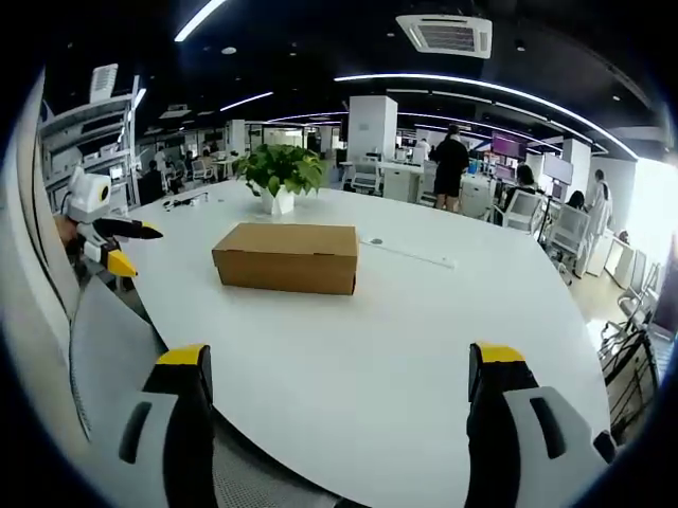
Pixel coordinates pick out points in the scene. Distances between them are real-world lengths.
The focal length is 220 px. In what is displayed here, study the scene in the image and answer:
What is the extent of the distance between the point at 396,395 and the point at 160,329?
0.419 m

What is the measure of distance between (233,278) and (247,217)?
503 millimetres

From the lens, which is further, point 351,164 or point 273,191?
point 351,164

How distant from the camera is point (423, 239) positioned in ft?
2.343

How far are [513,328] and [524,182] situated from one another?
2249mm

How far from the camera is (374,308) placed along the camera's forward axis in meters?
0.409

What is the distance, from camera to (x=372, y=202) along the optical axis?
3.709 feet

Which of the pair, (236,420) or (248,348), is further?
(248,348)

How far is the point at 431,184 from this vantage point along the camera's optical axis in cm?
297.2

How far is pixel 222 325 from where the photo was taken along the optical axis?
0.343 metres

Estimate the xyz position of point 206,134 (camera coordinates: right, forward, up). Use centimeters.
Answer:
(-405.5, 523.6, 351.2)

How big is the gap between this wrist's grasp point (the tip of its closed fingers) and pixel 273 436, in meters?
0.193

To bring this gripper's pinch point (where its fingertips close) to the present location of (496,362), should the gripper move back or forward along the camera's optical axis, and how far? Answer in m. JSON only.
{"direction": "back", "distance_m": 0.055}

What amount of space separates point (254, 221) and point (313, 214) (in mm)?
242

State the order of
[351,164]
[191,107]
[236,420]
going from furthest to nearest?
[191,107] → [351,164] → [236,420]

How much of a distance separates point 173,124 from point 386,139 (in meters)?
6.086

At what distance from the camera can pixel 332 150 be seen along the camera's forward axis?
5.575 m

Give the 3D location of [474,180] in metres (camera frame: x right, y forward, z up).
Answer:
(1.971, 2.731, 1.025)

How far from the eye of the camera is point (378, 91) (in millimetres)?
4557

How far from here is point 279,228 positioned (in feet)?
1.696

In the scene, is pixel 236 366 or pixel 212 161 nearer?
pixel 236 366

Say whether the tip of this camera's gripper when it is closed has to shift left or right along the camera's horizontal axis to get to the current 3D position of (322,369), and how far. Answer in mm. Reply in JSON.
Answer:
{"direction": "left", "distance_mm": 35}

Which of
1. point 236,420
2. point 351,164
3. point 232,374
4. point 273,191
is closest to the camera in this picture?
point 236,420

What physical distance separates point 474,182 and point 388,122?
11.454ft

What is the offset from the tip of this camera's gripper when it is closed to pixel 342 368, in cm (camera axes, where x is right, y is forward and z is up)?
(-0.7, 15.9, -11.4)

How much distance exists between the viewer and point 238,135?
17.550ft

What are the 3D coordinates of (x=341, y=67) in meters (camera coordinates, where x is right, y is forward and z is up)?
(0.041, 3.193, 3.490)
